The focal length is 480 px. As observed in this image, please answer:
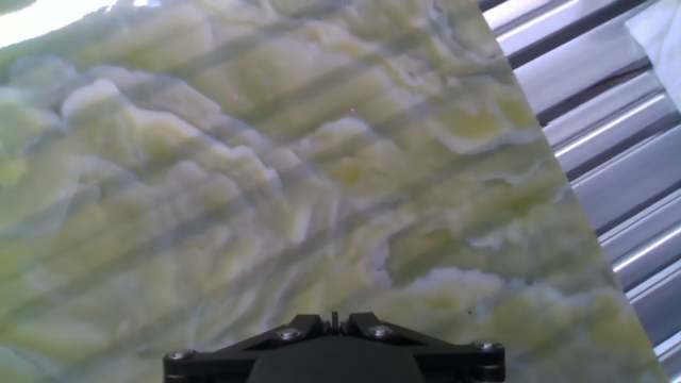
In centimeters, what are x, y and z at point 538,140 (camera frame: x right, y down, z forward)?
(11.9, -2.8, 29.3)

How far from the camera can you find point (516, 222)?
0.29 meters

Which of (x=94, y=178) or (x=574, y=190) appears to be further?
(x=574, y=190)

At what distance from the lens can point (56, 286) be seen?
0.25 metres

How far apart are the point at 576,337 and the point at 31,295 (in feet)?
1.00

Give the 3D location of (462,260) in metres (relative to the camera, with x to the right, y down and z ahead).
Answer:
(0.070, 0.043, 0.282)

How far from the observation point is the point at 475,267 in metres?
0.28

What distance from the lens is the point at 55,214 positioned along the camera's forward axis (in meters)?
0.26

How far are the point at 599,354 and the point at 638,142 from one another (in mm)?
134

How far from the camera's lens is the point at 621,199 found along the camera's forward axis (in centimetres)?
30.0

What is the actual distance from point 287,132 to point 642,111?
0.22 meters

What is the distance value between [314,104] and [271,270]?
97 millimetres

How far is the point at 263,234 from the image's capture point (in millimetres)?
269

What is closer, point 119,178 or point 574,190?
point 119,178

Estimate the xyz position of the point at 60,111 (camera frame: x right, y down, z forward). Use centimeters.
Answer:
(-15.2, -4.1, 25.9)

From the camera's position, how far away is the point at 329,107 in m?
0.28

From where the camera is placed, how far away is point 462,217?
28.4 cm

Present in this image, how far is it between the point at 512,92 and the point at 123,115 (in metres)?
0.23

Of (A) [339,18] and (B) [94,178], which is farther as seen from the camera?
(A) [339,18]

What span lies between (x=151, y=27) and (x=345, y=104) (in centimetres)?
11.6

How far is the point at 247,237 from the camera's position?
0.27 m
